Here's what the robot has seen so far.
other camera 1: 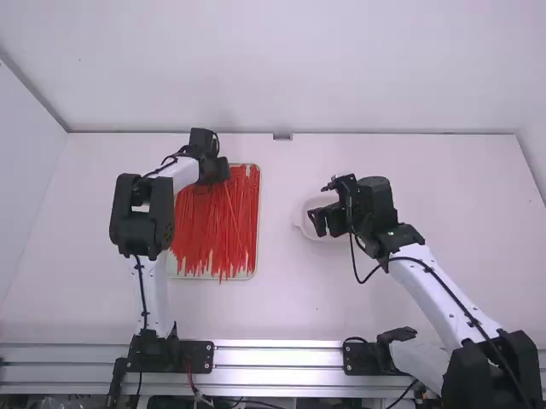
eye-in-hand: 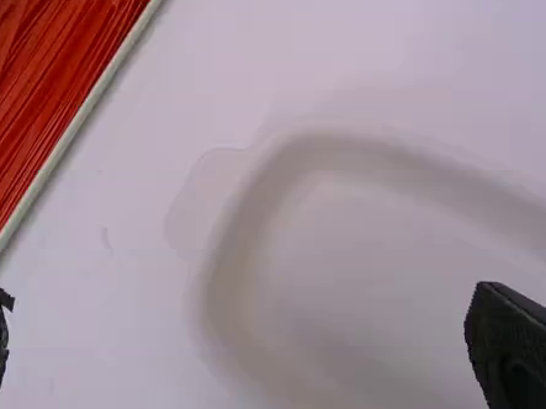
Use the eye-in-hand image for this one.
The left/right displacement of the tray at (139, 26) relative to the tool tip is 6.8 cm left.
